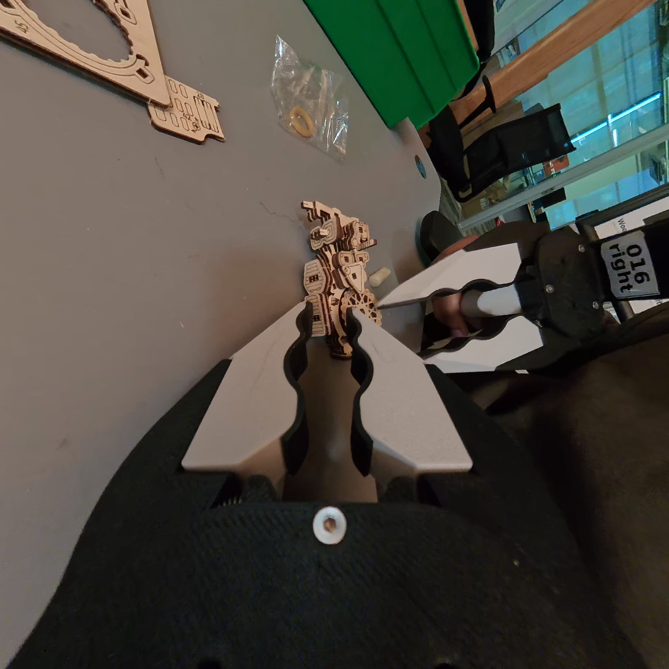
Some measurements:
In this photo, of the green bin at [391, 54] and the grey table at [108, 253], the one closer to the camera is the grey table.
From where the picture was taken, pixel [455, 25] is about twenty-five centimetres away.
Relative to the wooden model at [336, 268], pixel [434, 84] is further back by fourteen centimetres.
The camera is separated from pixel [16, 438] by seven centimetres.
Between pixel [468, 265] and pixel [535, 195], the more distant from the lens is pixel [535, 195].
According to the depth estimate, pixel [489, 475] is six centimetres from the camera.
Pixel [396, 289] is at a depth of seventeen centimetres.
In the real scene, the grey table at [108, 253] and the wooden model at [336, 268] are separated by ten centimetres, point to point.
